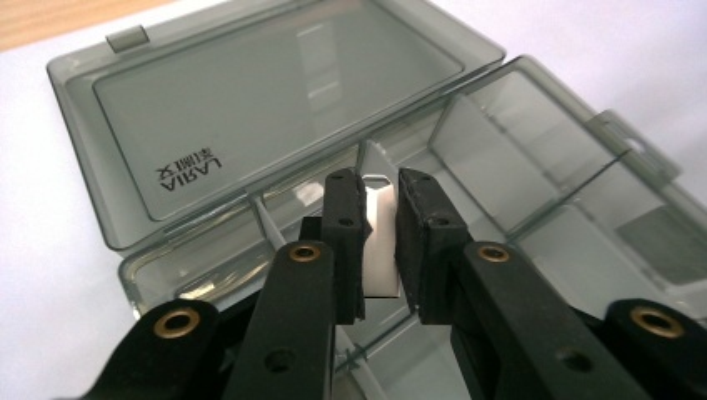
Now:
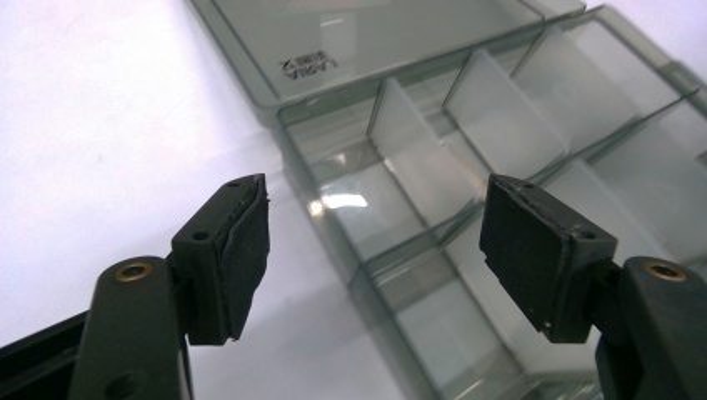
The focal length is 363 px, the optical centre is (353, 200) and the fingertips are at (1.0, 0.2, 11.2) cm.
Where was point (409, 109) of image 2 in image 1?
[271, 225]
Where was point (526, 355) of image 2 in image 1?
out of view
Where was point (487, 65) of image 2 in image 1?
[378, 157]
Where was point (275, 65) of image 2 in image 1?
[153, 173]
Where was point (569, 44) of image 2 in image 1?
[482, 109]
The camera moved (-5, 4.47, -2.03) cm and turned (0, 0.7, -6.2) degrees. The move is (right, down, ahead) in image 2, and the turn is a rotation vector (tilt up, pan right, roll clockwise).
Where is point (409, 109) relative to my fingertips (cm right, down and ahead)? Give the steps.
In image 1: (271, 225)
Lens distortion: small
Without the rotation = (271, 225) rotated by (0, -0.7, 6.2) degrees = (264, 216)
Disparity in x = 264 - 409 = -145 px
Pixels from centre = 264 - 353 = -89 px
Depth = (focal length · move right - pixels from centre · move ahead) / disparity = (363 · (-5) - (-89) · (-2.03)) / (-145) = (-1815 - 180.67) / (-145) = -1995.67 / (-145) = 13.8 cm
Right of the camera = (x - centre x) · depth / focal length = (409 - 353) · 13.8 / 363 = 2.1 cm
Down from the camera = (y - centre y) · depth / focal length = (109 - 200) · 13.8 / 363 = -3.5 cm
From the fingertips = (right, down, depth) - fingertips = (2.1, -3.5, 13.8) - (1.0, 0.2, 11.2) = (1.1, -3.7, 2.6) cm
Between the fingers? no
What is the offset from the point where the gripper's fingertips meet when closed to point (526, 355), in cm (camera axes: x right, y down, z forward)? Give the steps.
In image 1: out of view, so can't triangulate
Depth by eye ≈ 14.4 cm
Right of the camera = (x - centre x) · depth / focal length = (526 - 353) · 14.4 / 363 = 6.9 cm
Down from the camera = (y - centre y) · depth / focal length = (355 - 200) · 14.4 / 363 = 6.1 cm
From the fingertips = (right, down, depth) - fingertips = (6.9, 6.1, 14.4) - (1.0, 0.2, 11.2) = (5.9, 5.9, 3.2) cm
Between the fingers? no
